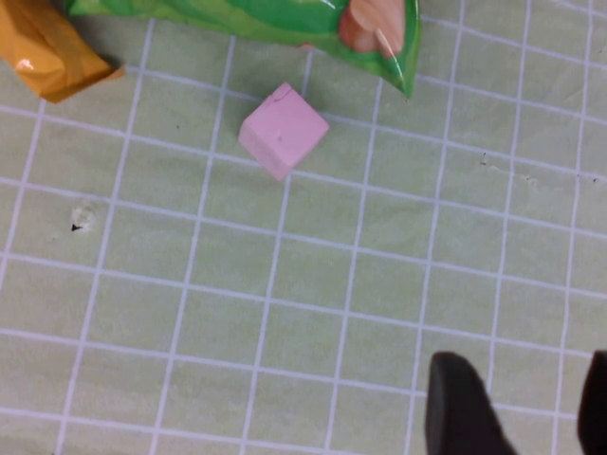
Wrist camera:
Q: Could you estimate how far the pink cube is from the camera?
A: 31.4 centimetres
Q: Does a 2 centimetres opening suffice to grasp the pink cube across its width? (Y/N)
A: N
